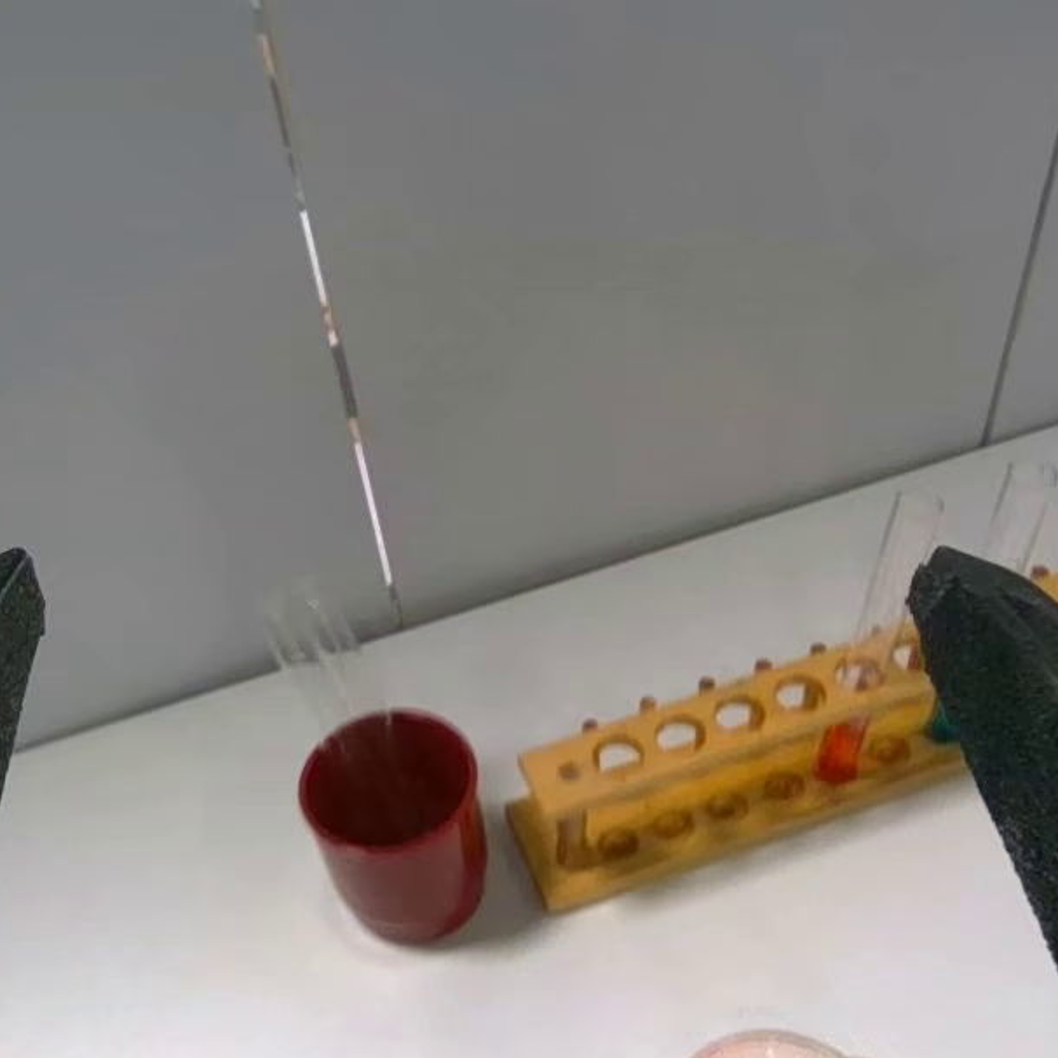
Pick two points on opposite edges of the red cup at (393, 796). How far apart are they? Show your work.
Real size ≈ 11.2 cm
Edges: (358, 718), (453, 931)
Size in pixels = √((453 − 358)² + (931 − 718)²) = 233 px
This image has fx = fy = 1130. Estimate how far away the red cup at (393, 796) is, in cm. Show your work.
Depth = focal length × real size ÷ size in pixels = 1130 × 11.2 ÷ 233 = 54.3 cm
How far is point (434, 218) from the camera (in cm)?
54.2
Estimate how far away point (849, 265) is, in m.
0.61
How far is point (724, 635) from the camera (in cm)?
64.9
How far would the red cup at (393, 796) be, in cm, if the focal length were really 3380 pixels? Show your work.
Depth = focal length × real size ÷ size in pixels = 3380 × 11.2 ÷ 233 = 162.5 cm
